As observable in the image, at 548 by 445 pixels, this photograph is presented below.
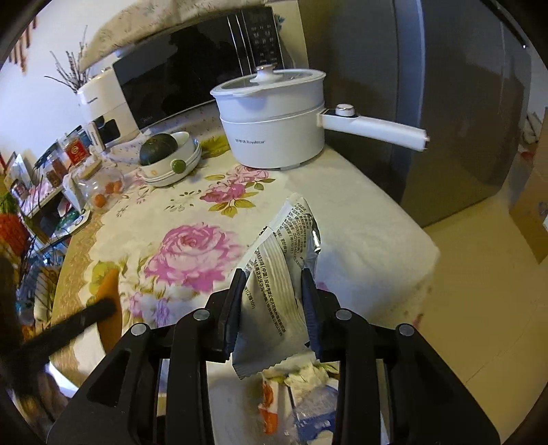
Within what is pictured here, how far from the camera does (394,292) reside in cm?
21.9

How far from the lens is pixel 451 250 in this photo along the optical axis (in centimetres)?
52.0

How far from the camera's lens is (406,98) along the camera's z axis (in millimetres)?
297

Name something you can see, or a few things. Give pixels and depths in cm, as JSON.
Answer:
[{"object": "silver wrapper", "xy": [281, 274], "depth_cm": 12.3}]

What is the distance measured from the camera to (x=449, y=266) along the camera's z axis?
48.7 cm

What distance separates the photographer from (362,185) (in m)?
0.354

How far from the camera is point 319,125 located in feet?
1.206

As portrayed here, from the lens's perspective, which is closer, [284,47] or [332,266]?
[332,266]

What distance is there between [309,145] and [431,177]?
0.316 meters

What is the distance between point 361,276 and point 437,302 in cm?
43.3

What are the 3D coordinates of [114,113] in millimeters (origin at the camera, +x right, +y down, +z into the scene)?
(-532, -368, 481)

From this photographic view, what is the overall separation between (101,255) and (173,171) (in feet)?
0.834

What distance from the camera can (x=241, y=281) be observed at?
11.1cm

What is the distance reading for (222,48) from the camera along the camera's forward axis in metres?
0.383

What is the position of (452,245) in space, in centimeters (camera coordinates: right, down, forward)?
(61.2, 7.7, 52.8)

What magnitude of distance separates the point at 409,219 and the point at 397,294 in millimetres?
129

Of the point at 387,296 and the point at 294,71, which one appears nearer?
the point at 387,296

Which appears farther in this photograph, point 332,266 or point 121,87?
point 121,87
